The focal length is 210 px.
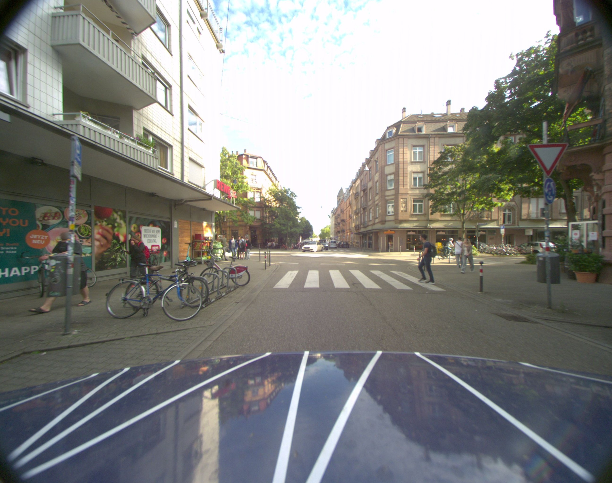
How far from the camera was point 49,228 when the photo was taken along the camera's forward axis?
5.73 m

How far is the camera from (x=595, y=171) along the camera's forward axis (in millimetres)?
7051

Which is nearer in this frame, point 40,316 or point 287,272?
point 40,316

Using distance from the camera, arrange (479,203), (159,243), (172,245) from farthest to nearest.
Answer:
(479,203) > (172,245) > (159,243)

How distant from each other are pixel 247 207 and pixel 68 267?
129 feet

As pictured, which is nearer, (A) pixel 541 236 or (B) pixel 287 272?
(B) pixel 287 272

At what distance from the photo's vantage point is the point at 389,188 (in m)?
29.8

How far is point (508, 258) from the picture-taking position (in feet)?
62.4

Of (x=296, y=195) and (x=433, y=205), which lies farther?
(x=296, y=195)

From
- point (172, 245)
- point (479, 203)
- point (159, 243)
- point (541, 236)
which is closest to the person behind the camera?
point (159, 243)

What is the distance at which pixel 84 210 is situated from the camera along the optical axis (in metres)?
6.64

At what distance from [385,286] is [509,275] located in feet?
19.1

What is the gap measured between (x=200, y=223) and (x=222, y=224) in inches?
1018

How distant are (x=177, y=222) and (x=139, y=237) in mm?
2404

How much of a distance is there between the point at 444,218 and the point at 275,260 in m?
23.7

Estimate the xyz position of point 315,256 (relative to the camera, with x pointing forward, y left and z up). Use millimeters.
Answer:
(19715, -776, -1131)

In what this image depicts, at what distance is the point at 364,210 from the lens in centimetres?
4177

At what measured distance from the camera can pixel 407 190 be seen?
28323mm

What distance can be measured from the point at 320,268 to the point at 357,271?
2.12 metres

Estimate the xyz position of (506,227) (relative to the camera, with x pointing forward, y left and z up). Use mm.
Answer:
(25773, -23838, 1954)

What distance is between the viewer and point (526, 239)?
27608mm

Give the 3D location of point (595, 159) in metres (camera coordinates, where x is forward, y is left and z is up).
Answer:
(7.02, -9.41, 2.77)

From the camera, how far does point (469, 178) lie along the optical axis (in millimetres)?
23679
